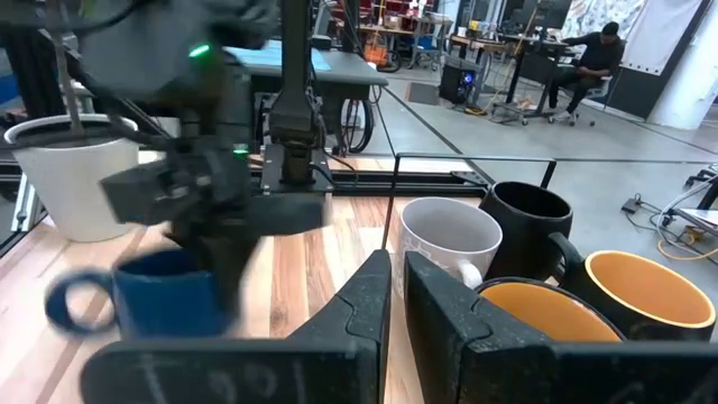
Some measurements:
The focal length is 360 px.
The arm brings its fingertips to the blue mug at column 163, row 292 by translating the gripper 6.6 in to the left, 4.2 in down and 5.6 in forward.
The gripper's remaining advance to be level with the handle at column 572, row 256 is 7.9 in.
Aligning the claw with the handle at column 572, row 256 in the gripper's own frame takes 7.1 in to the right and 4.2 in down.
